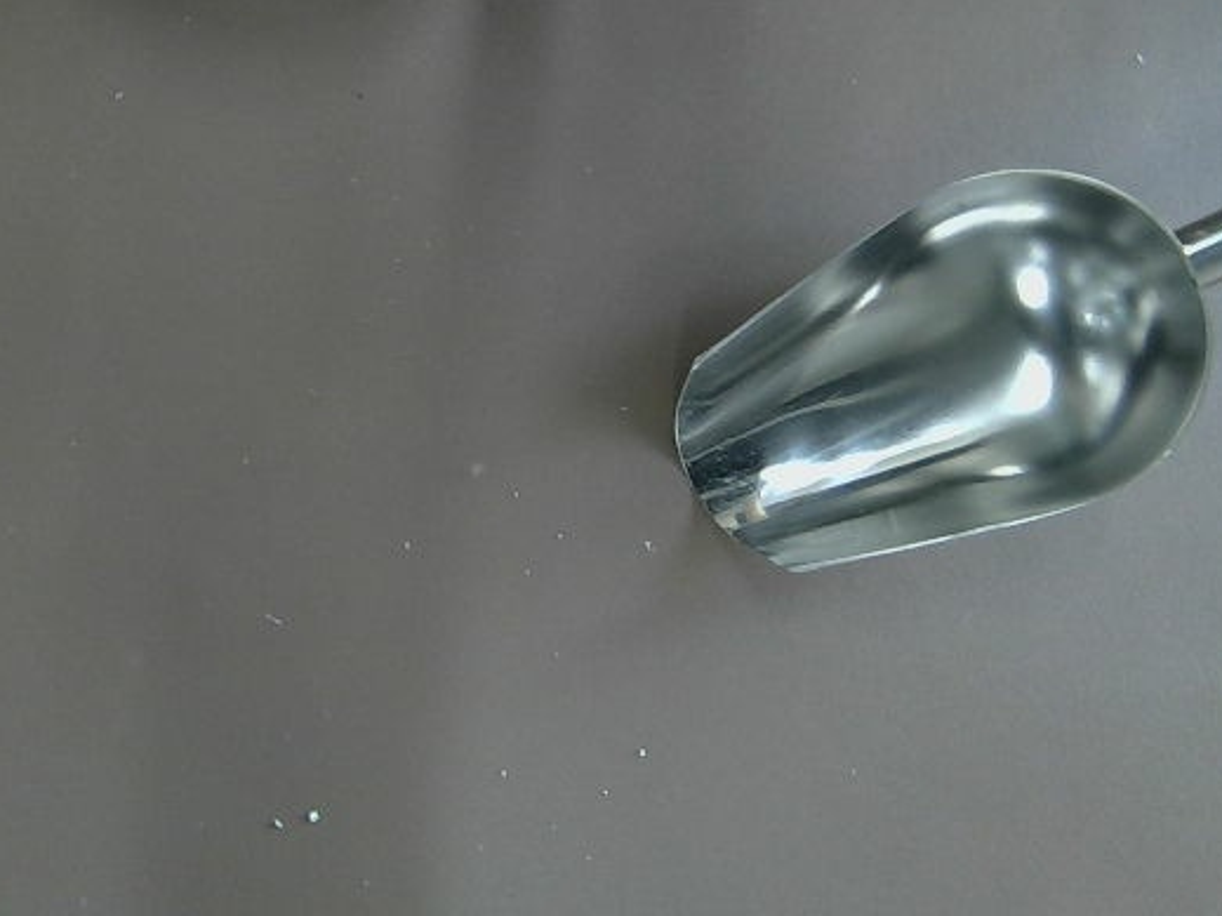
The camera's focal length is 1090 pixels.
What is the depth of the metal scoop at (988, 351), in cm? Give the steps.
True span ≈ 15.3 cm
Endpoints: (677, 423), (1201, 303)
Span in pixels = √((1201 - 677)² + (423 - 303)²) = 538 px
Depth = focal length × true span / span in pixels = 1090 × 15.3 / 538 = 31.0 cm
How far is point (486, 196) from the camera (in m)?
0.351
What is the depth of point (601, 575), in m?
0.341
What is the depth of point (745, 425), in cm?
33.2
